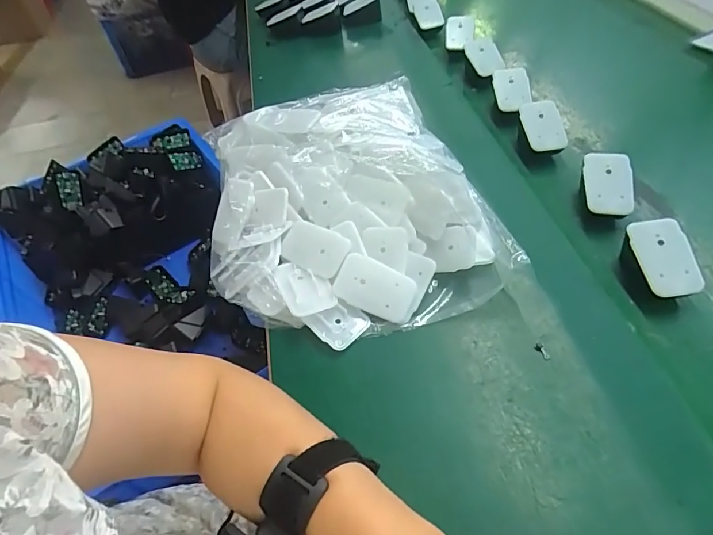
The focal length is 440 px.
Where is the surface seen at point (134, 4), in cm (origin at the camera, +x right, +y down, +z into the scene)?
(-78.0, -92.3, 153.0)

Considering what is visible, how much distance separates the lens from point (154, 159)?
28.61 inches

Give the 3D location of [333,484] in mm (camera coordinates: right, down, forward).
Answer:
(-13, 122, 245)

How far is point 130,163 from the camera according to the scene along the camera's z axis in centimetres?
71.5

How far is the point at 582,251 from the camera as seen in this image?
0.416m

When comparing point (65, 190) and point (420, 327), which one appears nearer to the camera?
point (420, 327)

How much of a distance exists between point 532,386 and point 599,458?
0.061m

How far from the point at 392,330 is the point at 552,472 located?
0.514ft

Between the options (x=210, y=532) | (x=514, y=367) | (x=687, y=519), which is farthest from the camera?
(x=210, y=532)

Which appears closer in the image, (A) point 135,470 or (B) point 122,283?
(A) point 135,470

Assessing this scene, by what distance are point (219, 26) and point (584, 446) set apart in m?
1.170

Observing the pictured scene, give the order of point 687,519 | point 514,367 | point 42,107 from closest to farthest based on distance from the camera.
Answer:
point 687,519 < point 514,367 < point 42,107

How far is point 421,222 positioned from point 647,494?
259 mm

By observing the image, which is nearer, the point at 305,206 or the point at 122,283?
the point at 305,206

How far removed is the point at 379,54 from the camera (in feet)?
2.328

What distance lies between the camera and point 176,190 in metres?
0.749

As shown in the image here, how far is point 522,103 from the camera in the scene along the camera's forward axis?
0.505 meters

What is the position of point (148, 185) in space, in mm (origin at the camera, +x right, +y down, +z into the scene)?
(-349, -138, 730)

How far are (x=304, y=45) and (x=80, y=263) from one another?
1.711 feet

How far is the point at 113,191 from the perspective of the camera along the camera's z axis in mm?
712

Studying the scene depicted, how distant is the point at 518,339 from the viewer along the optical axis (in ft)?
1.178

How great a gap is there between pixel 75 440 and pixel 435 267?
294 mm

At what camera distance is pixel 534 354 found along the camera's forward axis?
34.9 cm
